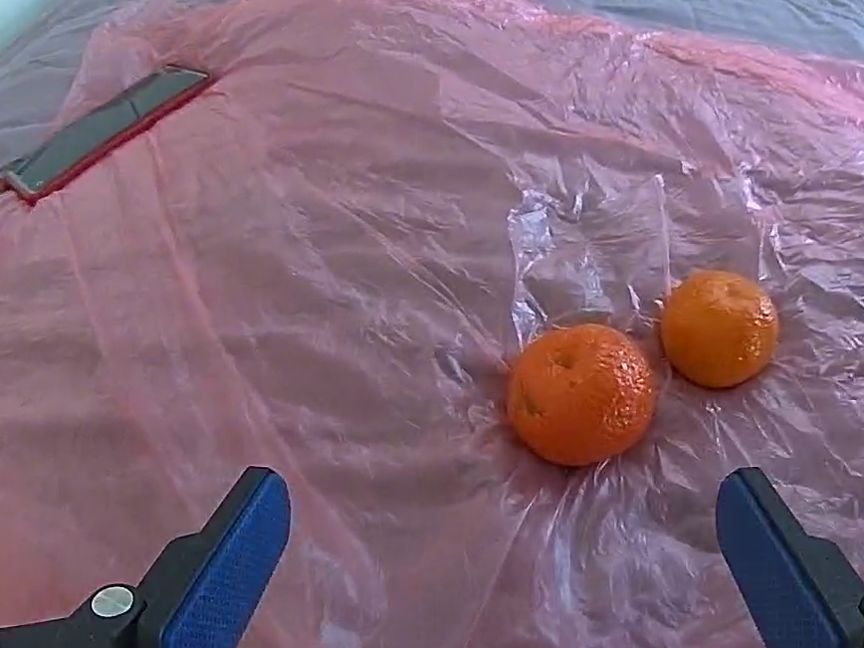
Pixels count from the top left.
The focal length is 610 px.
Operator: In a list sorted by increasing x-coordinate, would an object exactly at the image centre come after or before the dimpled orange mandarin at (579, 399)?
Robot: Before
Operator: If I pad the canvas so the dimpled orange mandarin at (579, 399) ends up centred, which side needs no padding, left or right?
Robot: Left
